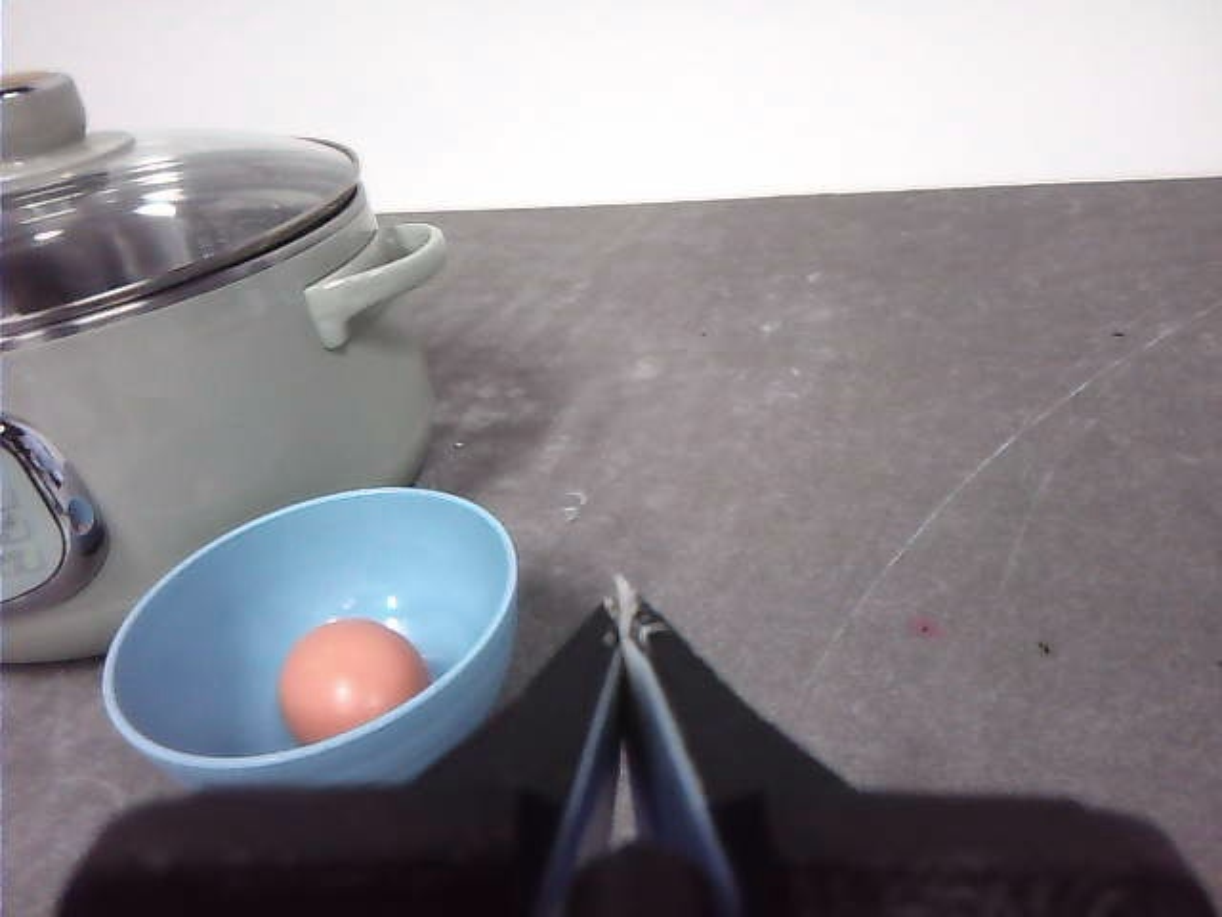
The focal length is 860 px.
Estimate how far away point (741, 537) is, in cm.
35.0
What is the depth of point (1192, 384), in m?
0.405
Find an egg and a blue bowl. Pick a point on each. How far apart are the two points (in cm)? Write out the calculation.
Egg: at (350, 669), depth ≈ 26.0 cm
Blue bowl: at (409, 558), depth ≈ 30.9 cm
Offset in the image plane ≈ 2.8 cm
Depth offset = 30.9 - 26.0 = 4.9 cm
Straight-line distance = √(offset in the image plane² + depth offset²) = √(2.8² + 4.9²) = 5.6 cm
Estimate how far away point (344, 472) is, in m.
0.339
